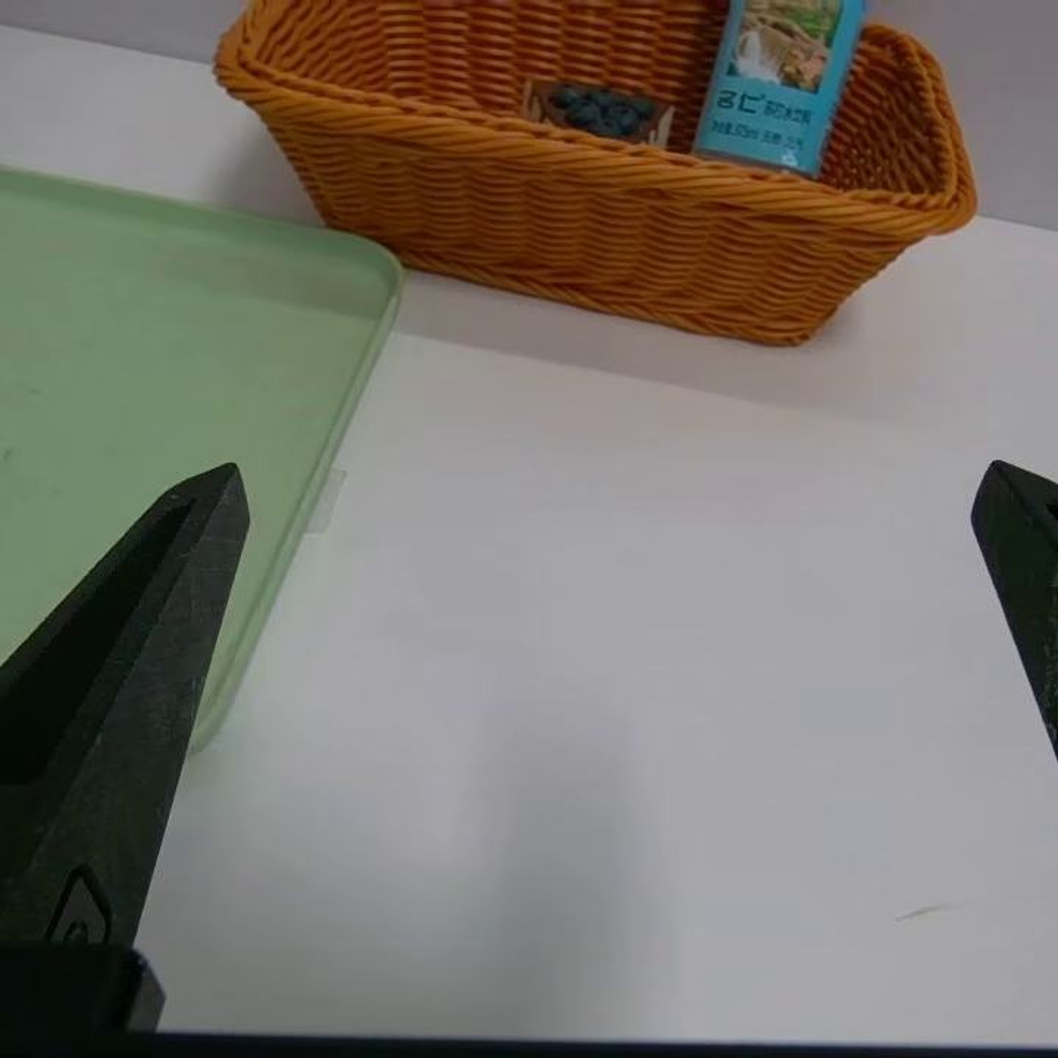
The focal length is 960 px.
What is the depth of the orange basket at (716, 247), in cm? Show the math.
Physical span ≈ 27.4 cm
Edge pixels: (226, 88), (974, 209)
Apparent span = sqrt((974 - 226)^2 + (209 - 88)^2) = 758 px
Distance from the camera = focal length * physical span / apparent span = 960 * 27.4 / 758 = 34.7 cm
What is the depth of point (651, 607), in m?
0.314
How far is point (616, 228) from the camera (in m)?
0.373
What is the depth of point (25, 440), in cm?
32.6
